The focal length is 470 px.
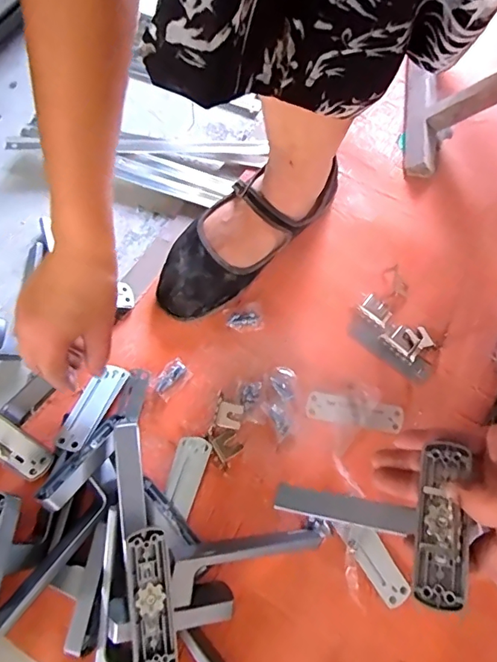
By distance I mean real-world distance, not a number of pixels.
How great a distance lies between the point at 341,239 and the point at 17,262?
37.9 cm

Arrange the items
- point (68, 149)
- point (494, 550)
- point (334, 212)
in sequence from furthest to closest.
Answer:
point (334, 212) → point (68, 149) → point (494, 550)

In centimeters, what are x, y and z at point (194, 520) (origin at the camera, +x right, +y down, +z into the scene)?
(-5.0, 17.7, 43.8)

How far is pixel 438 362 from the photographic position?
0.495m

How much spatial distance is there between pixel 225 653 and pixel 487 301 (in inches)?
17.32

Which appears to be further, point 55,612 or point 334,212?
point 334,212

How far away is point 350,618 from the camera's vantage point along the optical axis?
407mm

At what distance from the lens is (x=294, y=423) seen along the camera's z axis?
1.533 feet

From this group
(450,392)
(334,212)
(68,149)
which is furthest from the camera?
(334,212)

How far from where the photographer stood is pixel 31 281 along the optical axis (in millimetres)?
371

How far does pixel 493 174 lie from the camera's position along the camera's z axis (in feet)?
1.986

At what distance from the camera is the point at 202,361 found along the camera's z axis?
19.35 inches

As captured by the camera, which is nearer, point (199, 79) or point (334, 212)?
point (199, 79)

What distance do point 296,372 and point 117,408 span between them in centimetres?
18.4

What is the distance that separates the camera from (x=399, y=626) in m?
0.406

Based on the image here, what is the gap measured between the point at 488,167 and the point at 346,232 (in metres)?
0.227

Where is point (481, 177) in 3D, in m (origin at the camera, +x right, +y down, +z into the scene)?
(0.301, -0.199, 0.602)

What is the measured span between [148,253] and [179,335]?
112 mm

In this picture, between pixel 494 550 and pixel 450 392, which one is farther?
pixel 450 392

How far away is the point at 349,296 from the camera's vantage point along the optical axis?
0.519m

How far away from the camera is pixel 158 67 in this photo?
0.652 feet

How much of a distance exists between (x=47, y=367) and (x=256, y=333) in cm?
21.2

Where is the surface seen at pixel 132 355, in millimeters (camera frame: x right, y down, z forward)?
(-121, 26, 492)
